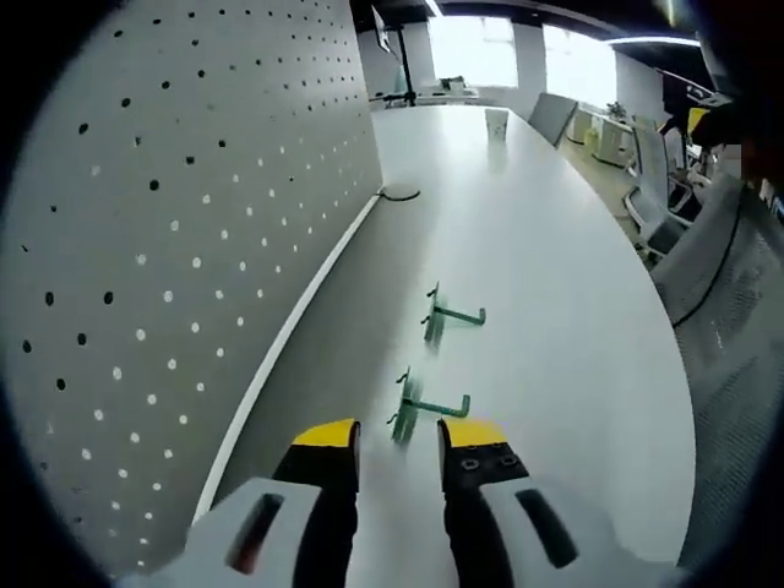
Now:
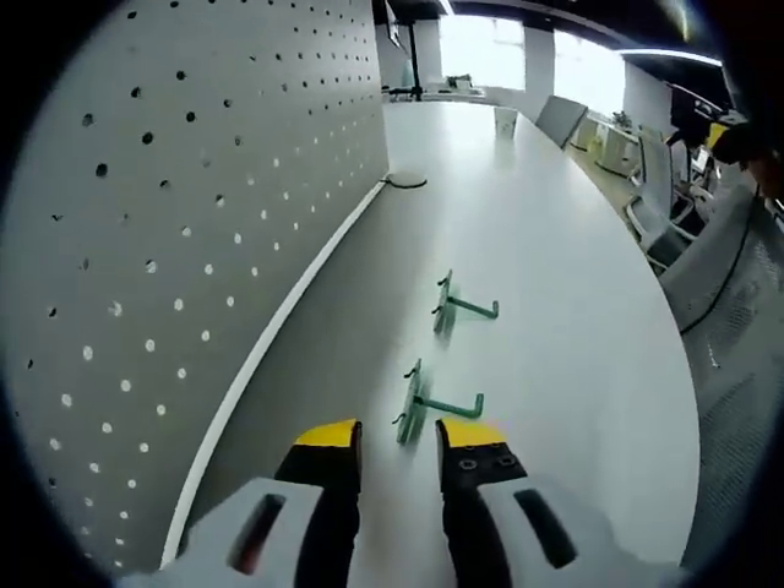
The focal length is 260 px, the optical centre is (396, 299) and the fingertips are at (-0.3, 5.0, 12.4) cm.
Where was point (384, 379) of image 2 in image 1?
[381, 383]
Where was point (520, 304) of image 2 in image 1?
[509, 308]
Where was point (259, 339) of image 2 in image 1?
[267, 354]
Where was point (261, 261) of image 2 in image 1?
[265, 283]
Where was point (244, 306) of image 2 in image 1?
[252, 325]
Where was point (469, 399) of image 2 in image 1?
[458, 401]
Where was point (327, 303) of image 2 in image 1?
[328, 318]
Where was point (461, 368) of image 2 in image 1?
[450, 372]
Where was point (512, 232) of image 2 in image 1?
[503, 236]
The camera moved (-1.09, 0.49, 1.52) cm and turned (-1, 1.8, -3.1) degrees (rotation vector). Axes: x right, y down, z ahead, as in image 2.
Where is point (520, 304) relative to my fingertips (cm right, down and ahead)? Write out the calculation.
Match in image 1: (509, 308)
Lens distortion: too large to triangulate
Estimated depth ≈ 17.3 cm
Right of the camera ≈ 9.0 cm
Down from the camera ≈ 0.4 cm
Offset = (right, down, depth) - fingertips = (9.0, 0.4, 17.3) - (-0.3, 5.0, 12.4) = (9.3, -4.6, 4.9) cm
Between the fingers? no
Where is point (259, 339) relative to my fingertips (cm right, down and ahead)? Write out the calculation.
Match in image 1: (267, 354)
Lens distortion: too large to triangulate
Estimated depth ≈ 16.0 cm
Right of the camera ≈ -9.5 cm
Down from the camera ≈ 2.8 cm
Offset = (right, down, depth) - fingertips = (-9.5, 2.8, 16.0) - (-0.3, 5.0, 12.4) = (-9.2, -2.2, 3.6) cm
Between the fingers? no
